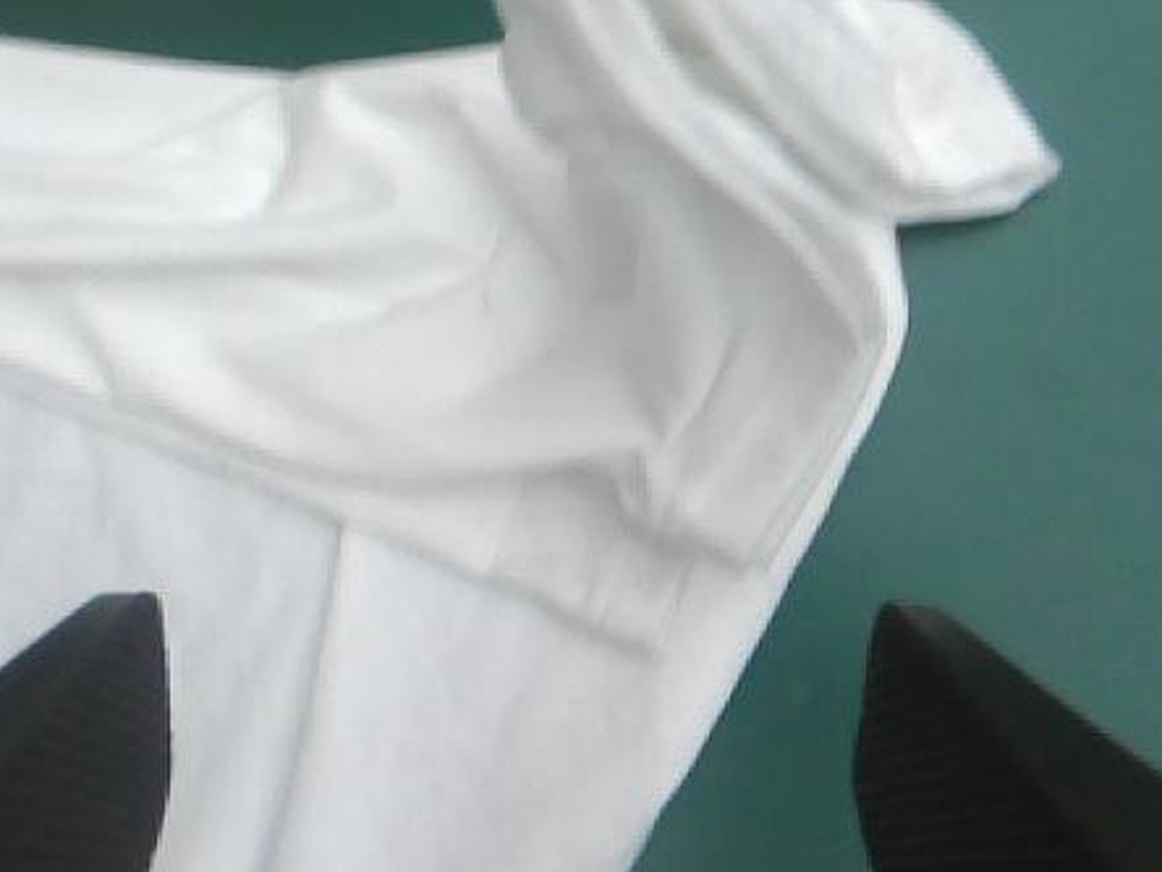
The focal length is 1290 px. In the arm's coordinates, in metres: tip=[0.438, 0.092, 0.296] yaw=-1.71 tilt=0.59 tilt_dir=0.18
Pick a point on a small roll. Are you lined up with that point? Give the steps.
Small roll: at (768, 48)
Where the gripper would land: (669, 638)
Error right in the image ≈ 0.026 m
Error up in the image ≈ 0.152 m
Image right, in the arm's axes = (cos(yaw), sin(yaw)) = (cos(-1.71), sin(-1.71)) = (-0.139, -0.990)
Image up, in the arm's axes = (-sin(yaw), cos(yaw)) = (0.990, -0.139)
Move = error right * image right + error up * image up = 0.026 * (-0.139, -0.990) + 0.152 * (0.990, -0.139) = (0.147, -0.047) m
New position = tip + move = (0.438, 0.092) + (0.147, -0.047) = (0.585, 0.045) m
Distance to move = sqrt(0.147^2 + (-0.047)^2) = 0.154 m
Lined up (within 0.02 m)? 0.154 >= 0.02, so no
